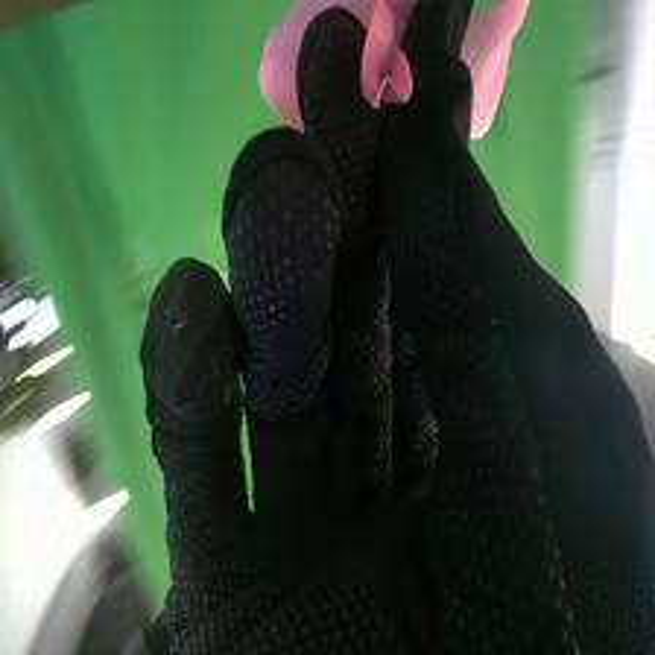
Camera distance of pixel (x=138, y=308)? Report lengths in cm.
111.9cm.
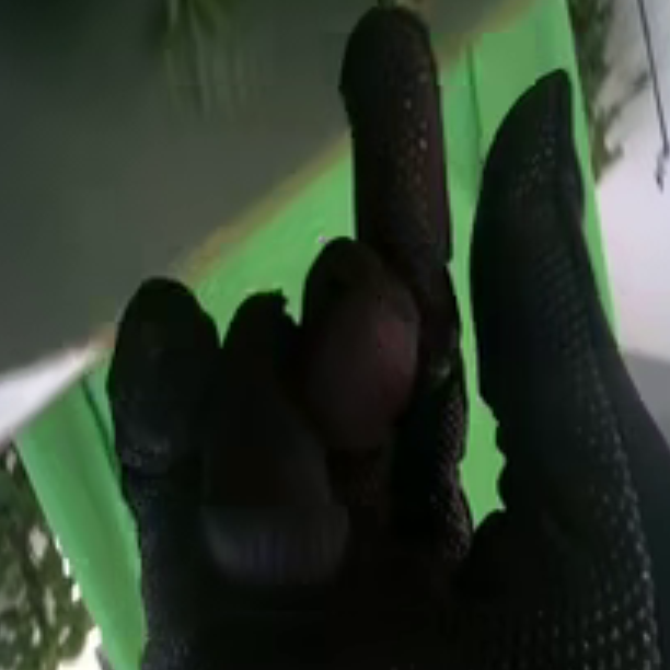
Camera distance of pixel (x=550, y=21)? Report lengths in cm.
119.6cm.
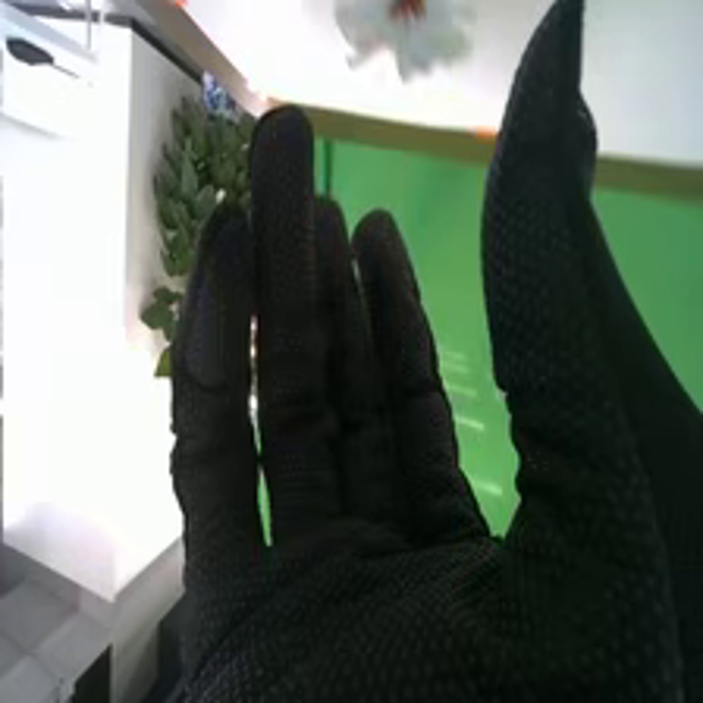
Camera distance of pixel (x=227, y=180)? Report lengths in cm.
271.8cm.
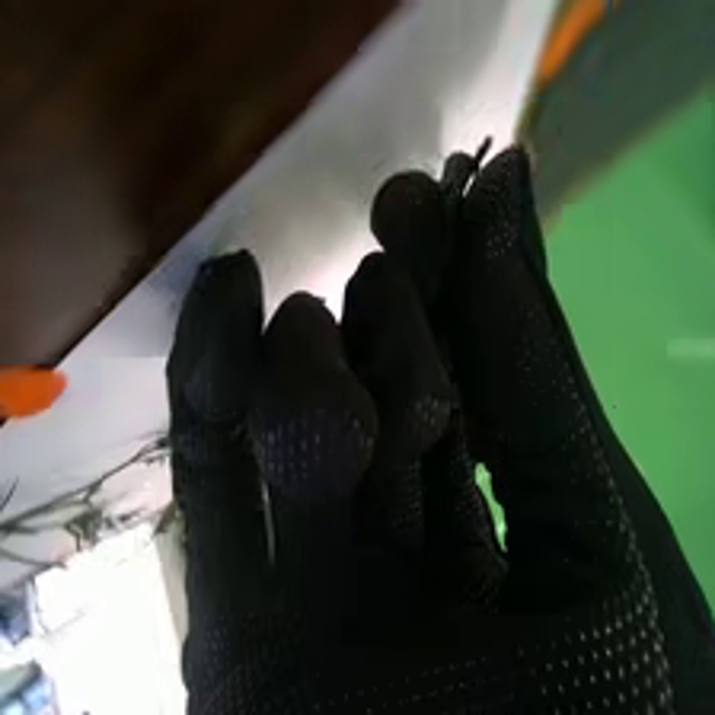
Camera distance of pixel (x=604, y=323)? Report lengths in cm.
116.1cm.
